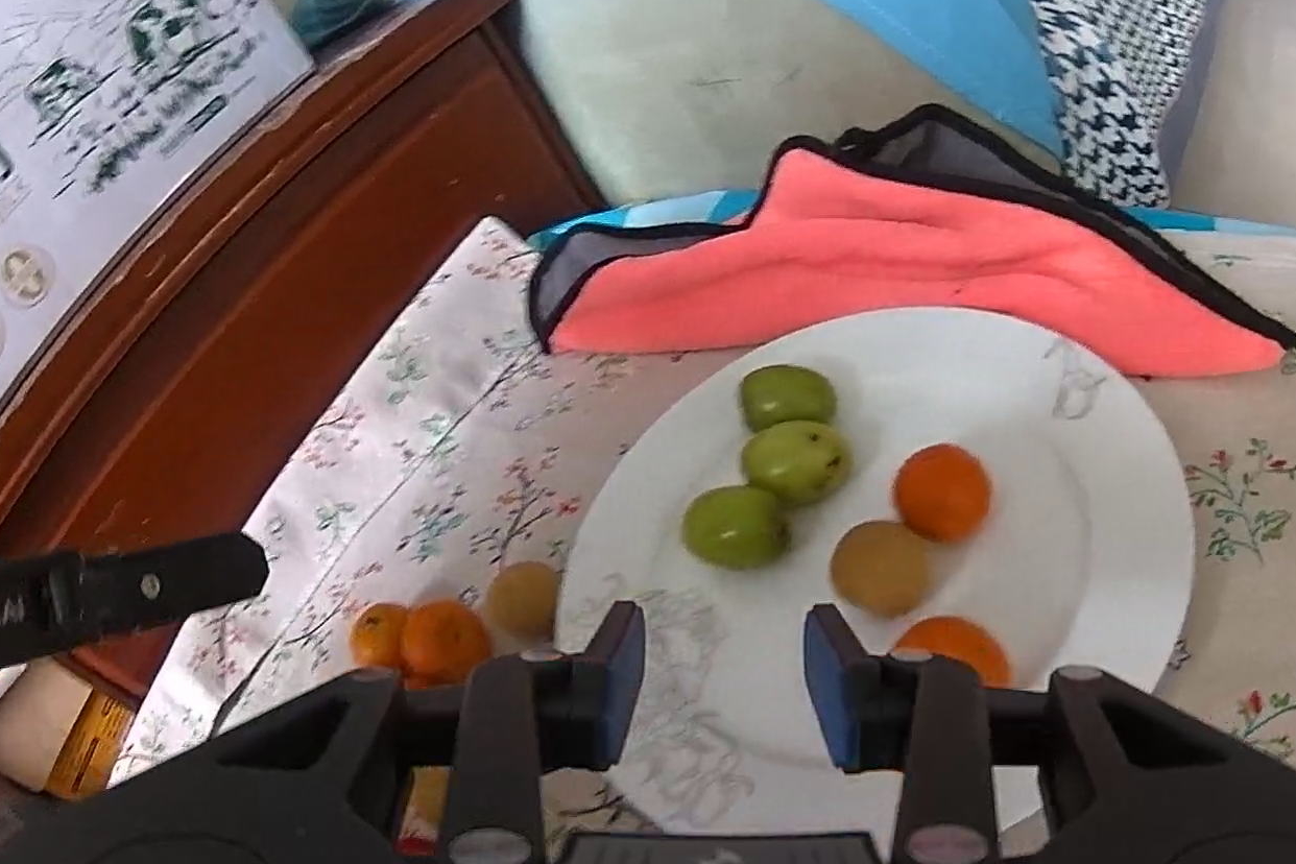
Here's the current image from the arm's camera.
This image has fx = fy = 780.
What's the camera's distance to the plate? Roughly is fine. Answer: The plate sits about 192 millimetres away.
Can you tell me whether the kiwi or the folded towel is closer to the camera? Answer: The kiwi.
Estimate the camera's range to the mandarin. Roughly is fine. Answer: About 219 millimetres from the camera.
